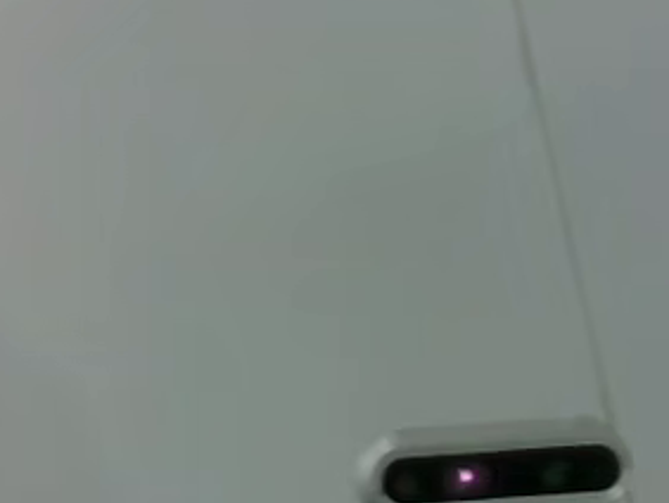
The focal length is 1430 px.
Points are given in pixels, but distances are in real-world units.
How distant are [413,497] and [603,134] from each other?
43.2 cm

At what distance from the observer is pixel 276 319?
893 mm

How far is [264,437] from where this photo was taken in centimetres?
88.4

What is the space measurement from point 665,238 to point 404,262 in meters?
0.159

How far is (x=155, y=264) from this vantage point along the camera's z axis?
90.5 cm

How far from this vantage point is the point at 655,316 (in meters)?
0.872

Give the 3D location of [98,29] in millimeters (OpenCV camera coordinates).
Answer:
(-150, -140, 928)

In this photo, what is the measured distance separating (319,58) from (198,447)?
0.256 m

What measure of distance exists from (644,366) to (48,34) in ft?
1.405

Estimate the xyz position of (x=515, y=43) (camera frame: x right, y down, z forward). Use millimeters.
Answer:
(112, -128, 904)

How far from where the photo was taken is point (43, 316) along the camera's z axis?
90.8cm

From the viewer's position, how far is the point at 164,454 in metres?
0.889

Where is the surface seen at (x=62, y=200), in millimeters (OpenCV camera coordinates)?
(-172, -32, 916)

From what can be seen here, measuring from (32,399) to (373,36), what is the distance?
1.029 feet

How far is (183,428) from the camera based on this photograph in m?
0.890

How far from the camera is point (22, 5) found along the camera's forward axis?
0.934 metres

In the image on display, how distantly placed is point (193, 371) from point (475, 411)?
0.178 metres

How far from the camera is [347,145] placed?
0.904 m
